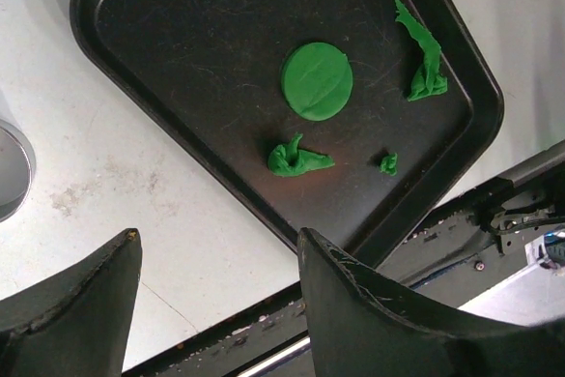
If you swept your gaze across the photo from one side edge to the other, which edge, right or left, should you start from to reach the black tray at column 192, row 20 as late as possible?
right
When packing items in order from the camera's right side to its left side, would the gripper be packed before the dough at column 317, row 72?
no
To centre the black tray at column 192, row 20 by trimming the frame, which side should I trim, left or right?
right
